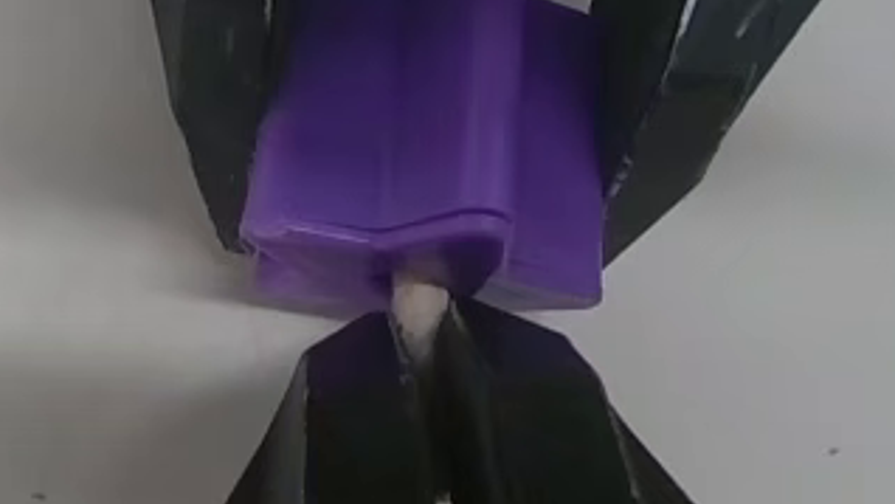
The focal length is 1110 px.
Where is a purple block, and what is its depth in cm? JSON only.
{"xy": [426, 150], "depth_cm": 8.9}
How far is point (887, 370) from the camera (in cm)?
12.2
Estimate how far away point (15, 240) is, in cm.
11.1
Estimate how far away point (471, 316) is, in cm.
9.1
